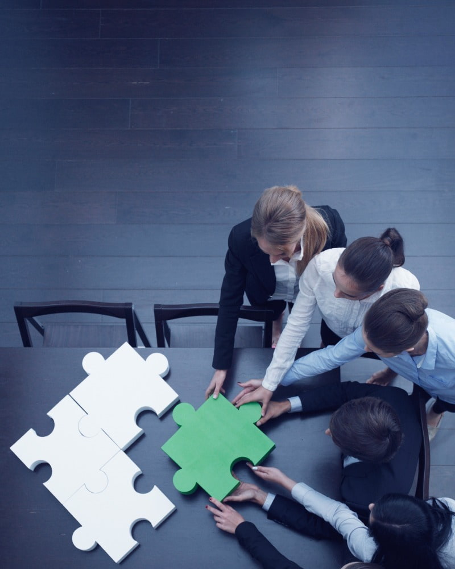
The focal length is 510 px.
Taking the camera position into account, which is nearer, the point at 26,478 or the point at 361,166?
the point at 26,478

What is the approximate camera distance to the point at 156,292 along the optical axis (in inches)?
120

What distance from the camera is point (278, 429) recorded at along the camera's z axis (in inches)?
71.9

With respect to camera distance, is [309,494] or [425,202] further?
[425,202]

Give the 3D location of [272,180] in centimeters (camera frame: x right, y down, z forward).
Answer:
(28, -65, 318)

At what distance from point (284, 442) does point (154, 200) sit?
6.11 feet

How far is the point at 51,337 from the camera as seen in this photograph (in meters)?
2.48

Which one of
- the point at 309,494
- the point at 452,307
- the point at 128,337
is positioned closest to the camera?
the point at 309,494

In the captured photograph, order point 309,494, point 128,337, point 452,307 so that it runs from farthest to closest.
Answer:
point 452,307 → point 128,337 → point 309,494

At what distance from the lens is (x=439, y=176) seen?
10.3 ft

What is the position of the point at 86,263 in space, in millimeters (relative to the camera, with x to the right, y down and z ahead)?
(-863, -127, 3086)

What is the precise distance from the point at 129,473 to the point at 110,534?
0.19 metres

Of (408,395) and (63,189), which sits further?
(63,189)

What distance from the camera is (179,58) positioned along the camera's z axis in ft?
11.1

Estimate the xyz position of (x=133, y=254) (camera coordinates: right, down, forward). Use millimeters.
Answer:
(-573, -186, 3096)

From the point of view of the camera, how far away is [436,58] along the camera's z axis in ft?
10.9

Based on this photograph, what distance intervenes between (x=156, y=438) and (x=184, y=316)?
55 centimetres

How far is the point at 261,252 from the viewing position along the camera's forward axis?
6.24ft

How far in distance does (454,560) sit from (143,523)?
1020 millimetres

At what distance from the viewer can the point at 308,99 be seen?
10.8ft

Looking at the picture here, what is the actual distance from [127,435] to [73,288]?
1477 mm

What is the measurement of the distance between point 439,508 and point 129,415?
1.10 m

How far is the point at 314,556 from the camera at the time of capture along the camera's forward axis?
5.38ft
